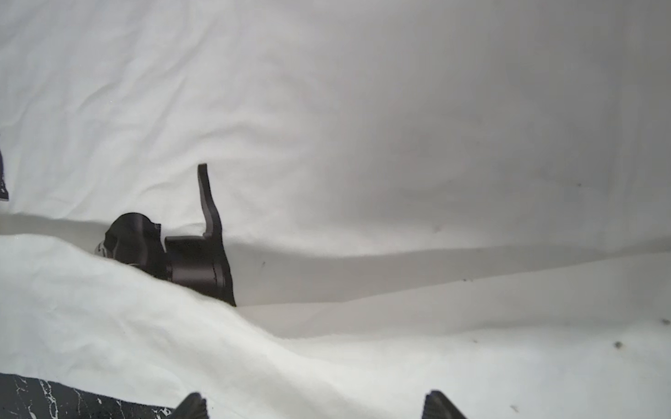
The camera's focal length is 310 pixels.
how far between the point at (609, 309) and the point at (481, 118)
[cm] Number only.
9.0
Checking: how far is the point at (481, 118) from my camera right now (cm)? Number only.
13.6
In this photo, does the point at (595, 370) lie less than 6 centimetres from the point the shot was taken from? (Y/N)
N.
